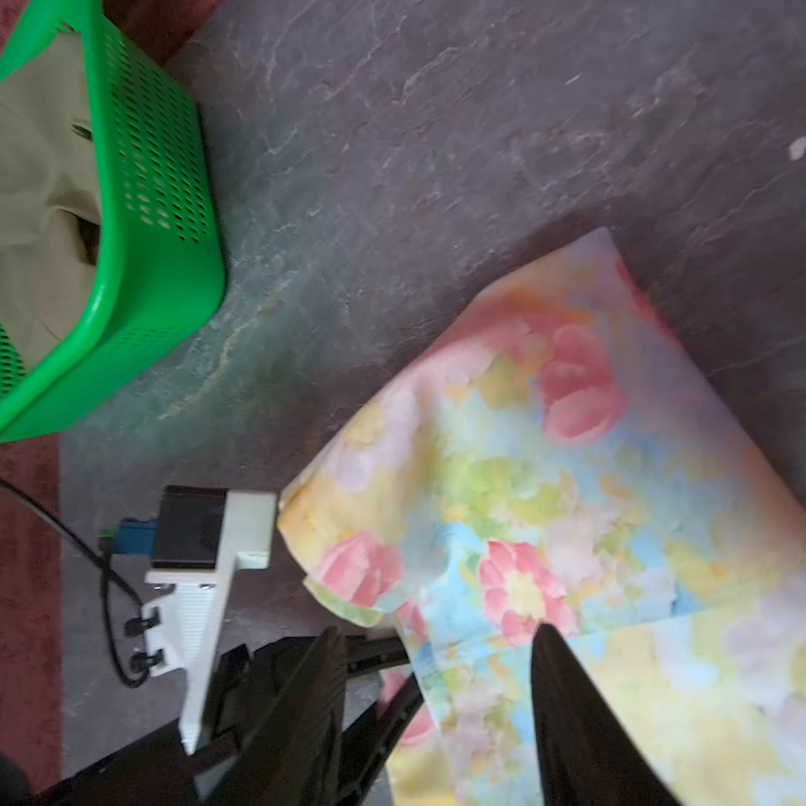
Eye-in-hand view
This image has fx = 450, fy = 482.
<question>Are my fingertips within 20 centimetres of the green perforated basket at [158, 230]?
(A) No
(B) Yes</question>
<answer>A</answer>
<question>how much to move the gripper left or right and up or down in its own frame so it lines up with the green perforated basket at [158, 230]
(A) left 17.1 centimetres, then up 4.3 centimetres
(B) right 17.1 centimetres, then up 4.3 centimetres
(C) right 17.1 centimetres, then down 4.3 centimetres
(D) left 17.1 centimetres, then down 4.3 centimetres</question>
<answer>A</answer>
